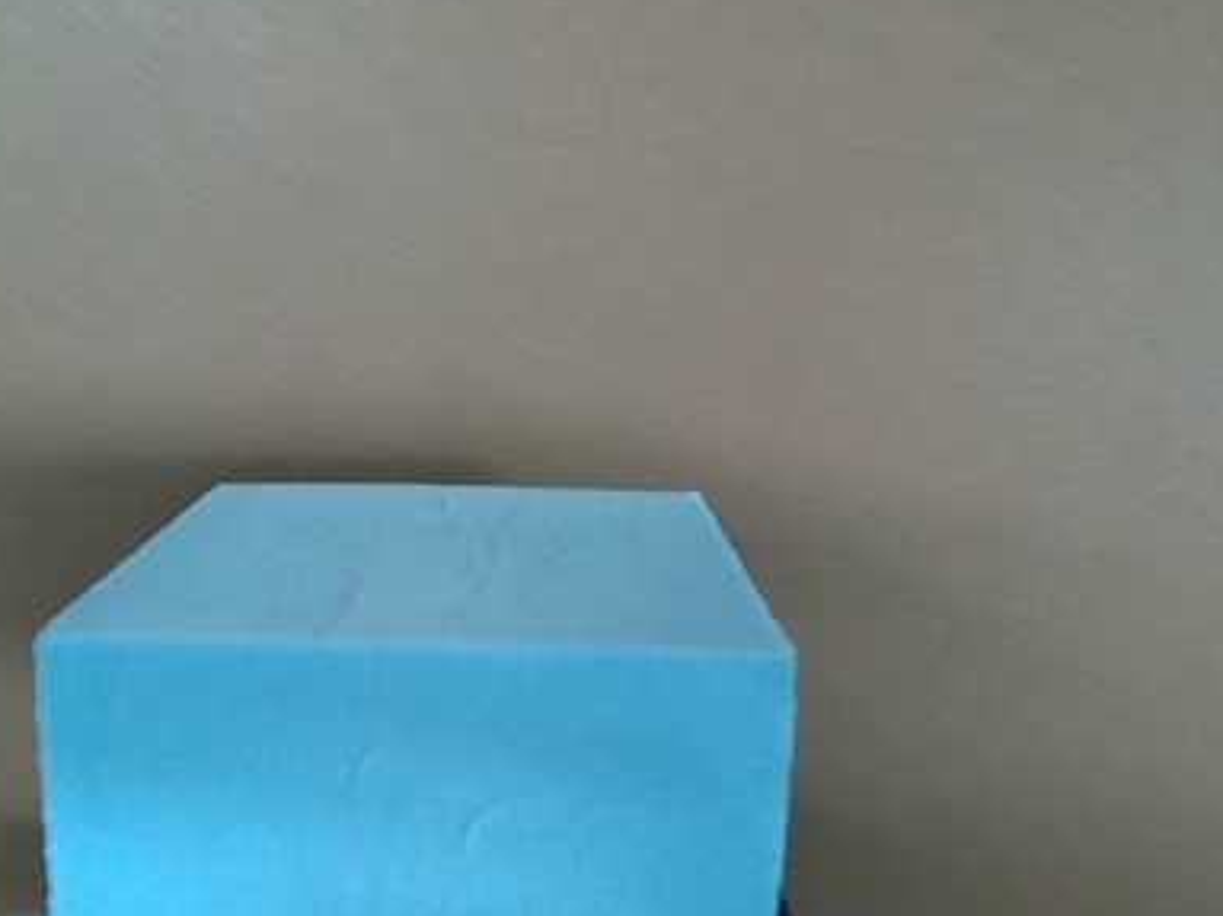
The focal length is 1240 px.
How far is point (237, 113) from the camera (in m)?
0.163
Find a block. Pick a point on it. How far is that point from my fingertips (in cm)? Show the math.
Where the fingertips would meet: pixel (449, 845), depth ≈ 16.4 cm
Block: pixel (413, 764), depth ≈ 10.4 cm
Ahead = object depth − fingertip depth = 10.4 − 16.4 = -6.0 cm
Right of the fingertips ≈ 0.1 cm
Down from the fingertips ≈ -3.0 cm
Straight-line distance = √(ahead² + right² + down²) = √((-6.0)² + 0.1² + (-3.0)²) = 6.7 cm
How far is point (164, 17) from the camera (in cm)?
16.0
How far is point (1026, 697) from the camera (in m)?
0.194
